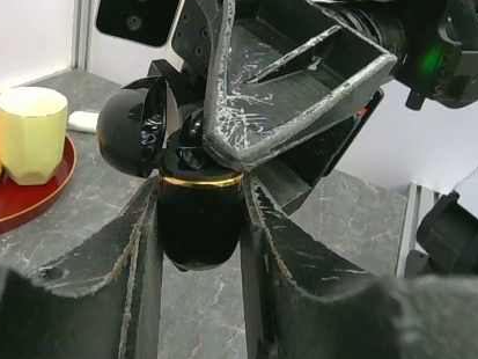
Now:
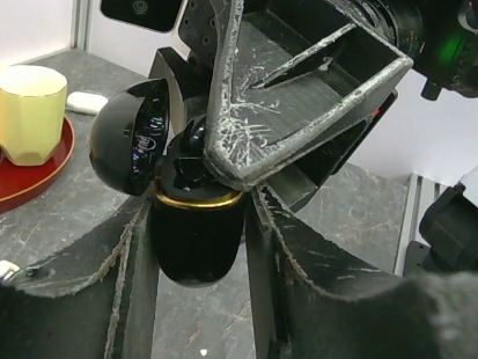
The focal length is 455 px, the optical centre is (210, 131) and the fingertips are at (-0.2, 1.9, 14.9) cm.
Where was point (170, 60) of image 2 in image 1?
[165, 71]
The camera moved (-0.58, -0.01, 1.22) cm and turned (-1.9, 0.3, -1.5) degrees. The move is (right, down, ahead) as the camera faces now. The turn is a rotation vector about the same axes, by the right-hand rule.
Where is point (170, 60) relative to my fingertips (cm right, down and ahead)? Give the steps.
In image 1: (165, 71)
Lens distortion: small
With the camera's turn undone = (165, 71) rotated by (1.9, -0.3, 1.5) degrees = (164, 54)
Parallax in x = 164 − 170 = -6 px, too small to triangulate
Estimated depth ≈ 21.0 cm
Right of the camera = (x − centre x) × depth ÷ focal length = (170 − 210) × 21.0 ÷ 455 = -1.8 cm
Down from the camera = (y − centre y) × depth ÷ focal length = (60 − 131) × 21.0 ÷ 455 = -3.3 cm
From the fingertips = (right, down, depth) − fingertips = (-1.8, -3.3, 21.0) − (-0.2, 1.9, 14.9) = (-1.6, -5.2, 6.1) cm
Would closing now pinch that exact spot? no
